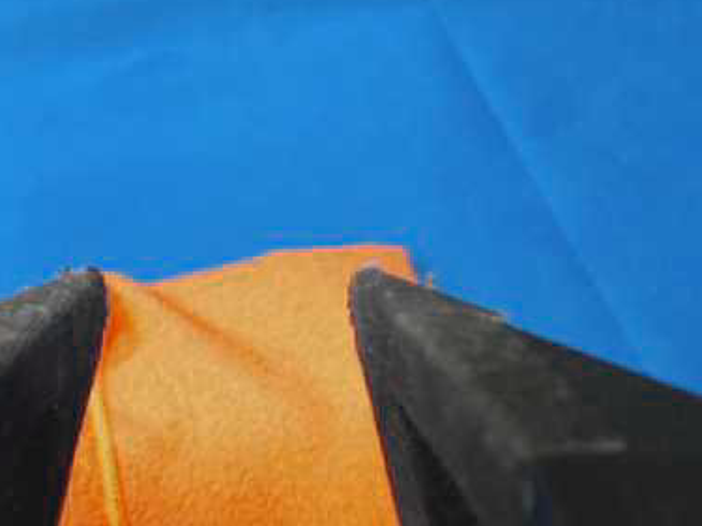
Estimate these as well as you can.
Could you work out the distance between the towel at pixel 225,453 and the spot at pixel 547,34? Measure in cm. Digits only.
Answer: 29
Can you measure the spot at pixel 21,42 to the spot at pixel 497,373? Measure in cm. Digits only.
Answer: 54
Compared with the towel at pixel 225,453, is the spot at pixel 21,42 farther from the camera?
Answer: Yes.
Ranking the spot at pixel 472,255 and the spot at pixel 287,448 by distance from the camera, which comes out farther?
Answer: spot at pixel 472,255
Guess how far the spot at pixel 586,225 is from the lens. Measure in cm. Digits only.
Answer: 50
Estimate, in the real 3D scene, the distance from the spot at pixel 287,448 to the spot at pixel 586,225. Measure in cm. Digits only.
Answer: 17
Could you tell me how far apart the spot at pixel 585,495 and the spot at pixel 472,255 really are? Measure in cm. Digits only.
Answer: 41
